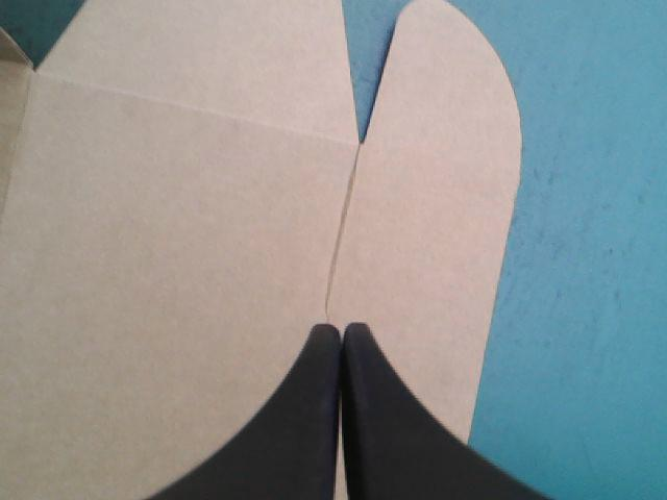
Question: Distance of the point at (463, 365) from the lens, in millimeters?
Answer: 317 millimeters

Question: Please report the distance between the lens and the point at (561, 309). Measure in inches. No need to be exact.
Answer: 13 inches

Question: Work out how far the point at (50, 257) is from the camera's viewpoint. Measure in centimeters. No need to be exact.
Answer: 29 centimeters

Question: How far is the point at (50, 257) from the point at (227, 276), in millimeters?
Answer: 97 millimeters

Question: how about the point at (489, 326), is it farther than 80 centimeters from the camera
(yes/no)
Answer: No

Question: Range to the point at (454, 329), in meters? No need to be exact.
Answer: 0.32 meters

